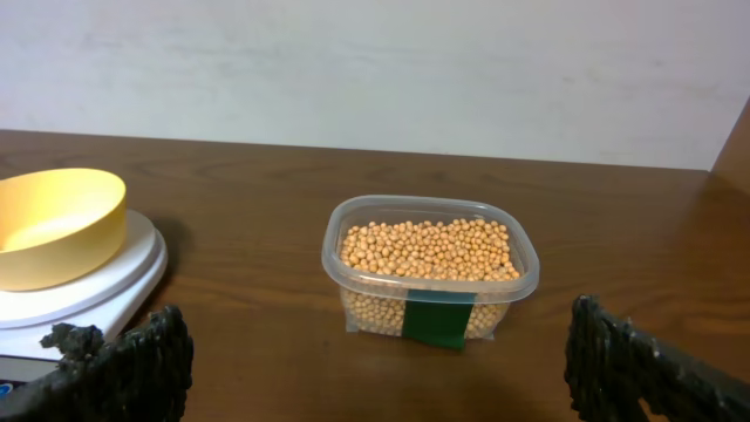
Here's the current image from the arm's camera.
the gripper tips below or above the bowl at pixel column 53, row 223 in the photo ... below
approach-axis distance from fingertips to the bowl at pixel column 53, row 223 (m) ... 0.219
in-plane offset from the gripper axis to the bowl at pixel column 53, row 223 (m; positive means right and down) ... (-0.278, 0.076)
